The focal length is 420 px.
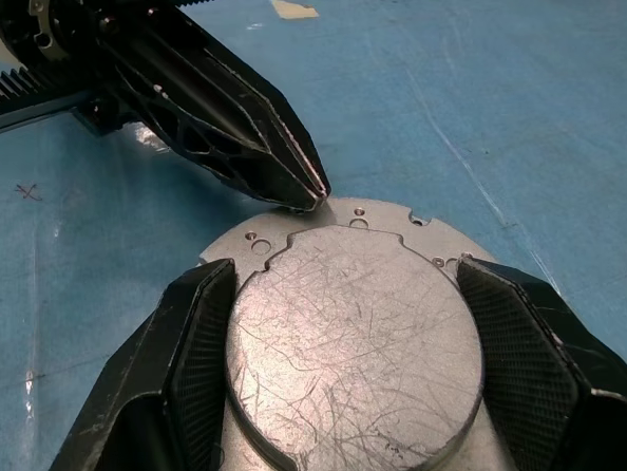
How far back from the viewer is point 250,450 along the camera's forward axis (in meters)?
0.075

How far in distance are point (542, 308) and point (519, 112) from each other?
0.568 feet

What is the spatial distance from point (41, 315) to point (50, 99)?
0.228 feet

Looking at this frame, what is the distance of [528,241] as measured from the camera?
0.166 metres

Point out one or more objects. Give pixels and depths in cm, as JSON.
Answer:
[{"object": "lid", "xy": [356, 338], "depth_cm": 8.4}]

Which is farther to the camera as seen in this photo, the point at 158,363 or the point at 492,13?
the point at 492,13

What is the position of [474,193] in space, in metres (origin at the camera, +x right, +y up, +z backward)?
(0.068, 0.018, -0.179)

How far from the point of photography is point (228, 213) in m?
0.162

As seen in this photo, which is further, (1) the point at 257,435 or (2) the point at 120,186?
(2) the point at 120,186

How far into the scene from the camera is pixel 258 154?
108mm

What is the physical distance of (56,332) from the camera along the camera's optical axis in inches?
5.10

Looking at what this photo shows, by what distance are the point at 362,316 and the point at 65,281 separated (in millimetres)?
109

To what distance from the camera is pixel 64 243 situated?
0.488 feet

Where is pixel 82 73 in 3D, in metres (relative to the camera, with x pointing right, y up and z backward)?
(-0.066, 0.046, -0.116)

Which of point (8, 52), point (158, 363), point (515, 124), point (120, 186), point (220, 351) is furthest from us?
point (515, 124)

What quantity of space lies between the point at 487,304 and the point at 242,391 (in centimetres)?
5.3

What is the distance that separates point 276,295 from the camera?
9.1cm

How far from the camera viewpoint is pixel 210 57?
0.387 ft
